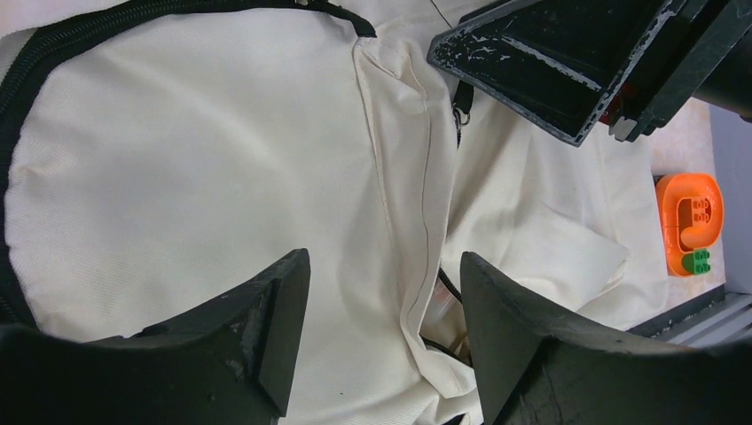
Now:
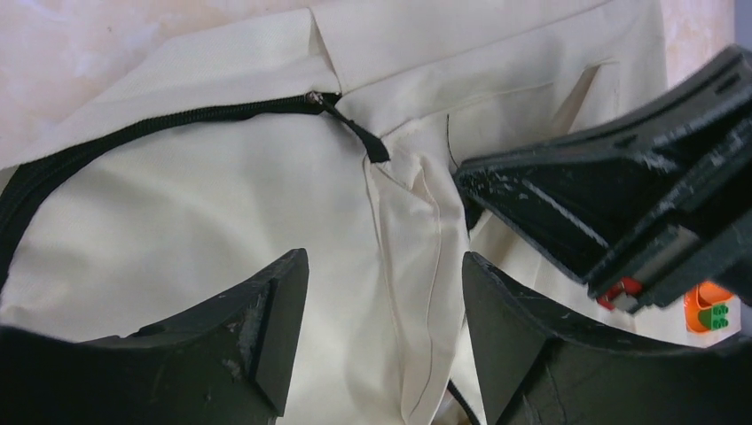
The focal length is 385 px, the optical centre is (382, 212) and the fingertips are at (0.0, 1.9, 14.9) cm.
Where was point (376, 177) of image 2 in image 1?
[365, 69]
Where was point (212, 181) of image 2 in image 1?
[209, 72]
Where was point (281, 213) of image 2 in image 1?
[276, 110]
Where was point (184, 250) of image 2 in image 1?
[182, 138]
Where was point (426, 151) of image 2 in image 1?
[412, 38]
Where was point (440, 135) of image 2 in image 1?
[427, 32]
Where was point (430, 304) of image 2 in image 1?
[422, 199]
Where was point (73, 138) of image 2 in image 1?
[77, 7]
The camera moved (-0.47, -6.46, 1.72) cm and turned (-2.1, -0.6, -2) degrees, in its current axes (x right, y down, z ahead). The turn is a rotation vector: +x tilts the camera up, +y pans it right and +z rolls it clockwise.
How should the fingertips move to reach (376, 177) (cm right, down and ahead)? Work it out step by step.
Match in image 1: (365, 69)
Lens distortion: small
With the camera's turn undone = (365, 69) rotated by (2.1, 0.6, 2) degrees = (374, 52)
Shift in y = 52 - 177 = -125 px
Pixels from centre = 52 - 212 = -160 px
Depth = (focal length * move down - pixels from centre * move ahead) / shift = (385 * (-6.46) - (-160) * 1.72) / (-125) = (-2487.1 - (-275.2)) / (-125) = -2211.9 / (-125) = 17.7 cm
Right of the camera = (x - centre x) * depth / focal length = (376 - 382) * 17.7 / 385 = -0.3 cm
Down from the camera = (y - centre y) * depth / focal length = (177 - 212) * 17.7 / 385 = -1.6 cm
From the fingertips = (right, down, depth) - fingertips = (-0.3, -1.6, 17.7) - (0.0, 1.9, 14.9) = (-0.3, -3.5, 2.8) cm
Would the fingertips close on that exact spot? no
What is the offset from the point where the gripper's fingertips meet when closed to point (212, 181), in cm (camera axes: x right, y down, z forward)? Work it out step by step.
Match in image 1: (209, 72)
Lens distortion: small
With the camera's turn undone = (209, 72) rotated by (2.1, 0.6, 2) degrees = (217, 51)
Shift in y = 51 - 181 = -130 px
Pixels from centre = 51 - 212 = -161 px
Depth = (focal length * move down - pixels from centre * move ahead) / shift = (385 * (-6.46) - (-161) * 1.72) / (-130) = (-2487.1 - (-276.92)) / (-130) = -2210.18 / (-130) = 17.0 cm
Right of the camera = (x - centre x) * depth / focal length = (212 - 382) * 17.0 / 385 = -7.5 cm
Down from the camera = (y - centre y) * depth / focal length = (181 - 212) * 17.0 / 385 = -1.4 cm
From the fingertips = (right, down, depth) - fingertips = (-7.5, -1.4, 17.0) - (0.0, 1.9, 14.9) = (-7.5, -3.3, 2.1) cm
Would the fingertips close on that exact spot? no
